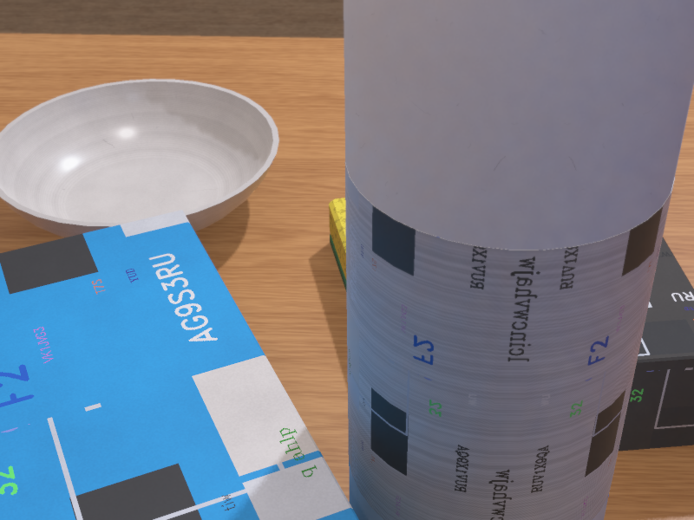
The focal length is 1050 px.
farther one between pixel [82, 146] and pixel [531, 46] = pixel [82, 146]
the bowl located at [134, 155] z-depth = 57.9 cm
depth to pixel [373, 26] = 23.7 cm
